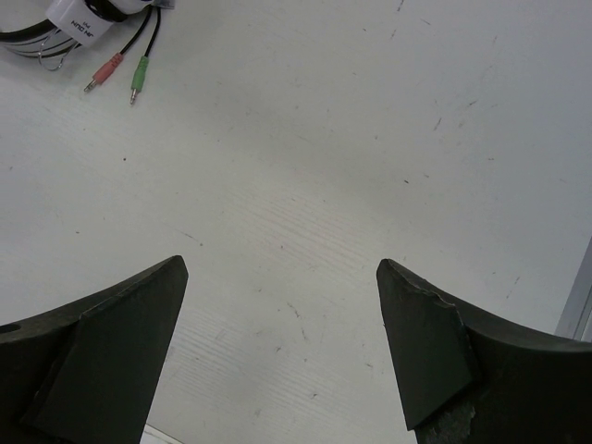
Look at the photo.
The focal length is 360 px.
The fingertips would draw level with the small white tag at <70, 16> after a forward move of 23.3 cm.
In camera coordinates, the red plug has a depth of 33.5 cm.
In the photo, the small white tag at <70, 16> is found to the left of the gripper.
The left/right gap between the gripper fingers and the red plug measures 17.0 cm left.
